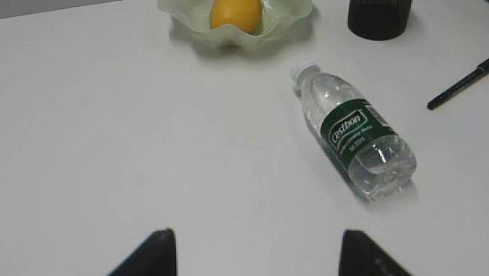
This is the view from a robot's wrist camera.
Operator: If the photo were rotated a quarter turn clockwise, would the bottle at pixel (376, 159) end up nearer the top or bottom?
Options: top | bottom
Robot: bottom
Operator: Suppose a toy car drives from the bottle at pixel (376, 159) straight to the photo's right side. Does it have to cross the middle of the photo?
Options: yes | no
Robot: no
